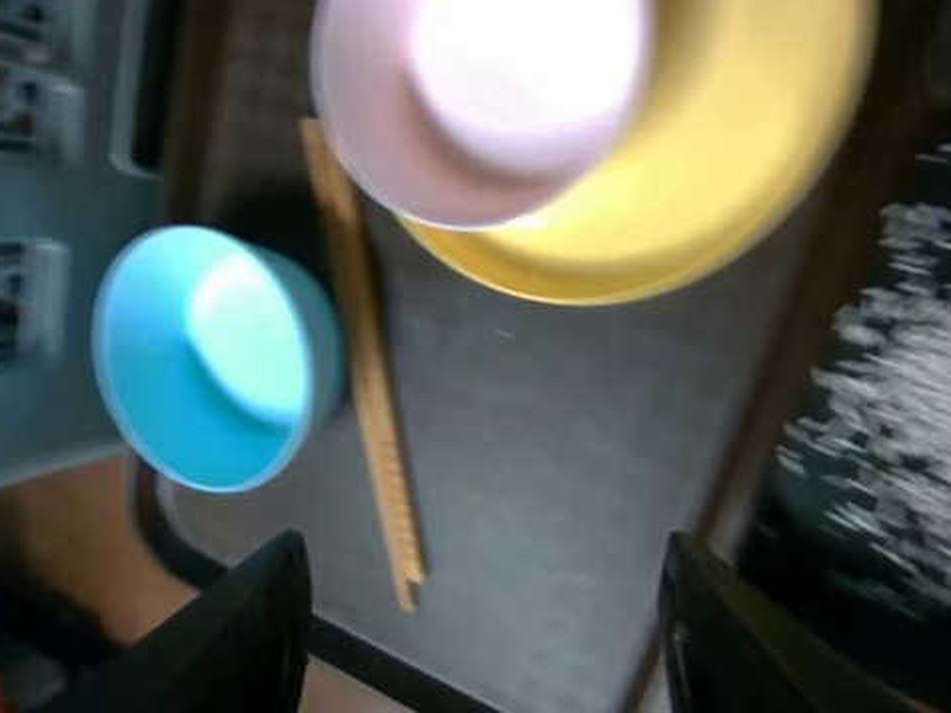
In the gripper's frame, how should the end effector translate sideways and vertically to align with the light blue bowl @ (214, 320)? left: 13.8 centimetres; down: 5.4 centimetres
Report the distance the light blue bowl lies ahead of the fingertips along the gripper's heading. 23.9 centimetres
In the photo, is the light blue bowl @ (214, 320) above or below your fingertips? above
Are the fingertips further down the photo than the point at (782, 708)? no
